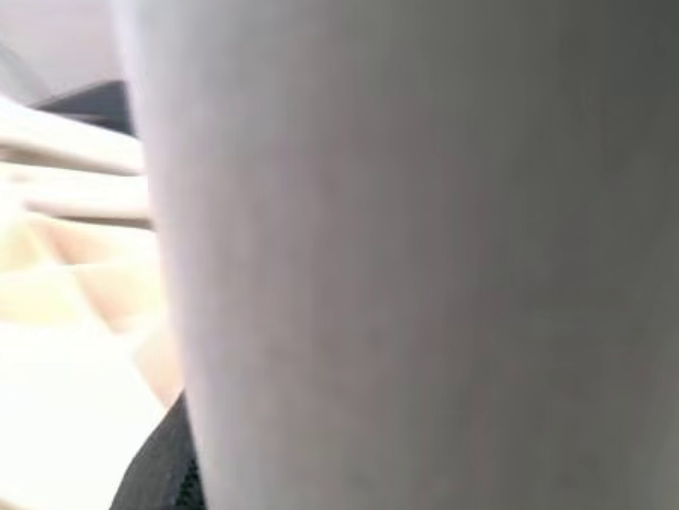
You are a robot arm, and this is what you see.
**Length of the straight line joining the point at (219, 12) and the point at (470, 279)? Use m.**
Estimated: 0.025 m.

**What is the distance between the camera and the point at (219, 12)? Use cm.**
Maybe 4.2 cm.

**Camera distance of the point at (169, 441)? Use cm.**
I'd say 7.0 cm.

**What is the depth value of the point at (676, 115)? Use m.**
Roughly 0.039 m from the viewpoint.

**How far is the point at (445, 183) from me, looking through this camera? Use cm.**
I'd estimate 4.1 cm.

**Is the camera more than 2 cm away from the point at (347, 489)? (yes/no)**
yes

